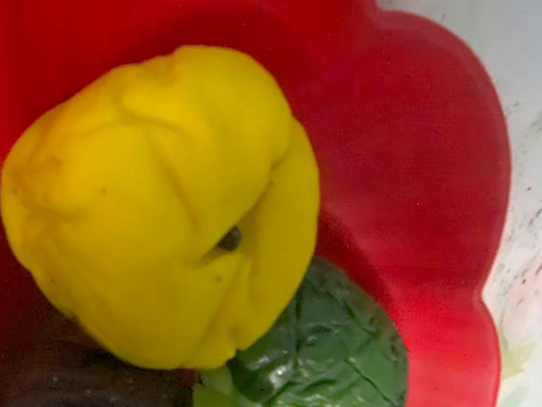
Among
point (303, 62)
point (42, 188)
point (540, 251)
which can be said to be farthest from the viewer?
point (540, 251)

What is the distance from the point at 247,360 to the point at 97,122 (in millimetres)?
66

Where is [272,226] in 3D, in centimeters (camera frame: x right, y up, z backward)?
(0.0, -0.5, -11.2)

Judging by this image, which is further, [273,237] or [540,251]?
[540,251]

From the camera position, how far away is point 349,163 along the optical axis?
6.66 inches

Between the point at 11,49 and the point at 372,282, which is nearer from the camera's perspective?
the point at 11,49

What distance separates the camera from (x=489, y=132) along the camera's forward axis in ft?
0.514

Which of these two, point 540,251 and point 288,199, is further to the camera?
point 540,251

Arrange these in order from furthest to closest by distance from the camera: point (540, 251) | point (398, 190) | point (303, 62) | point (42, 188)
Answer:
point (540, 251) > point (398, 190) > point (303, 62) > point (42, 188)

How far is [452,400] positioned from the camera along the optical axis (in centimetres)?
18.5

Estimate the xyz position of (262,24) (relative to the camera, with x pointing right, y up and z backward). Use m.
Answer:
(-0.003, 0.039, -0.135)

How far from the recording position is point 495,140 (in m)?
0.158

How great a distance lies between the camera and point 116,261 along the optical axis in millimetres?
94

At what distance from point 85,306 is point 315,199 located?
54 mm

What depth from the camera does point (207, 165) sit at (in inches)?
3.88

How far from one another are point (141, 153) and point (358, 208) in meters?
0.097

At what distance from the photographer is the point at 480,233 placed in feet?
0.549

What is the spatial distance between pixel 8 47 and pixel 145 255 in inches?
2.22

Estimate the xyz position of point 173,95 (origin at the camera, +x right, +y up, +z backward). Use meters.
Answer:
(-0.018, 0.018, -0.099)

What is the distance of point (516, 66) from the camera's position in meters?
0.232

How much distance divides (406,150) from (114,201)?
9.7 cm

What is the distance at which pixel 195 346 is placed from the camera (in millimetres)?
107

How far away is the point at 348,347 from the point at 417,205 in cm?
5.2
